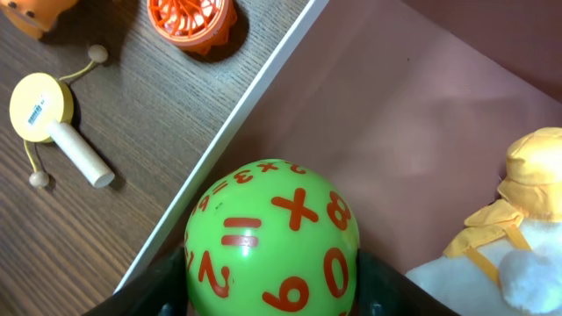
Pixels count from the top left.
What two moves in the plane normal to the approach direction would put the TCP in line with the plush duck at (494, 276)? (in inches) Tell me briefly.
Just 4 inches right and 1 inch down.
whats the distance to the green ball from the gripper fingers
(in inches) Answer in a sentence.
That's about 1 inch.
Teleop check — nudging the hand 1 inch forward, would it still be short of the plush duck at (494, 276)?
No.
